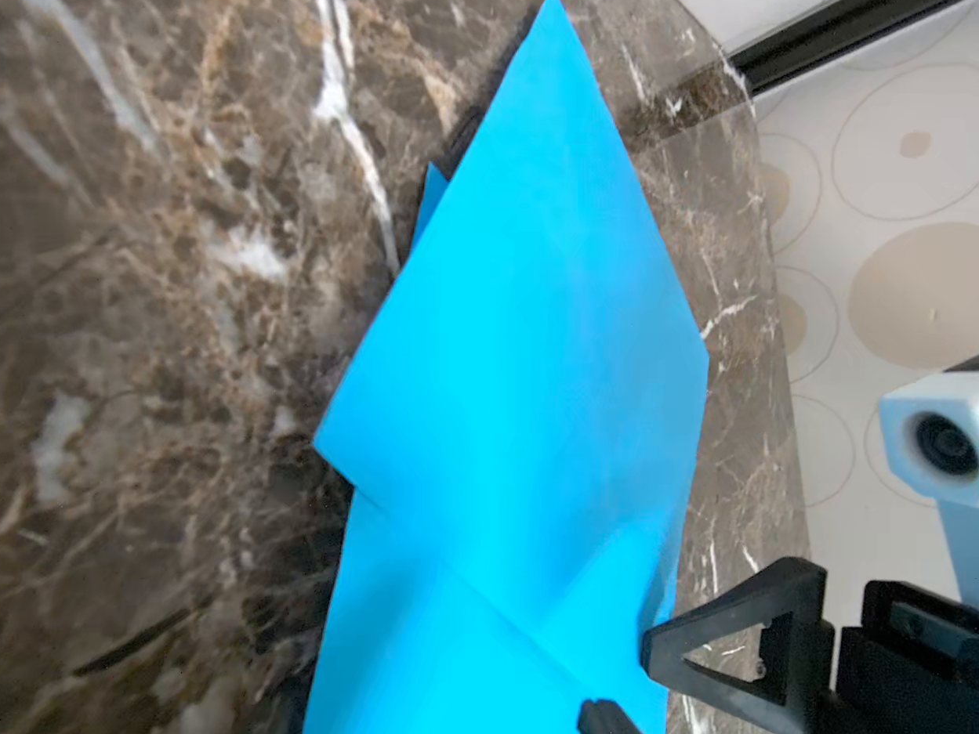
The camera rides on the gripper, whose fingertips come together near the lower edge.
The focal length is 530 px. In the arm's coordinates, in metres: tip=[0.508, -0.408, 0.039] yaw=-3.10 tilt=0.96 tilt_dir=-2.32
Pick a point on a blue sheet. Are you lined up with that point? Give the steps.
Blue sheet: pixel (510, 432)
Spot straight below the gripper: (356, 694)
Error right in the picture ~ 0.053 m
Error up in the picture ~ 0.058 m
Picture right, in the arm's axes = (cos(yaw), sin(yaw)) = (cos(-3.10), sin(-3.10)) = (-0.999, -0.042)
Picture up, in the arm's axes = (-sin(yaw), cos(yaw)) = (0.042, -0.999)
Move = error right * picture right + error up * picture up = 0.053 * (-0.999, -0.042) + 0.058 * (0.042, -0.999) = (-0.051, -0.060) m
Target = tip + move = (0.508, -0.408) + (-0.051, -0.060) = (0.457, -0.468) m
Distance to move = sqrt((-0.051)**2 + (-0.060)**2) = 0.079 m
Lined up (within 0.02 m)? 0.079 >= 0.02, so no
